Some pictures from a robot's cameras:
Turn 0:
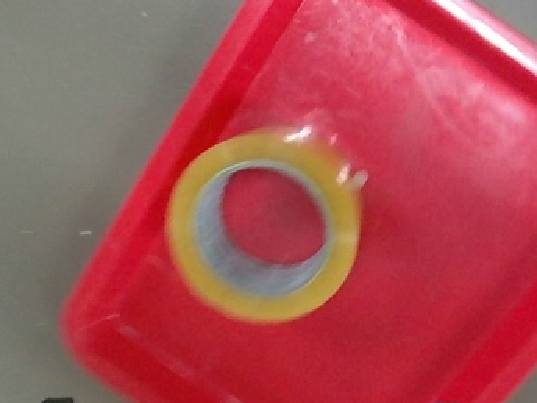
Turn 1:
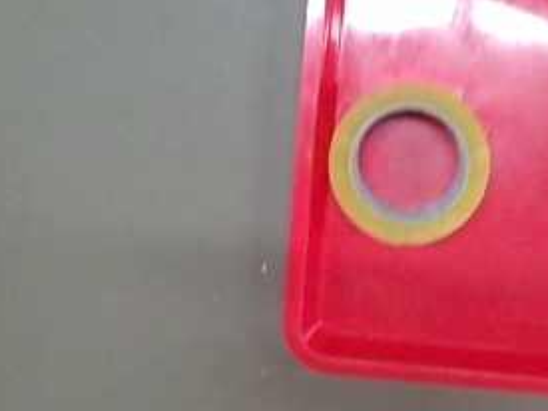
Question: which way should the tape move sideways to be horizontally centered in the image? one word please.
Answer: left

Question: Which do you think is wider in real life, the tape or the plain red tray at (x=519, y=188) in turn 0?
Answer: the plain red tray

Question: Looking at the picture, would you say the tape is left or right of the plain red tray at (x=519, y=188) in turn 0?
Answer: left

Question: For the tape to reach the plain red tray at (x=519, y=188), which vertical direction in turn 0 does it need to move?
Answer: up

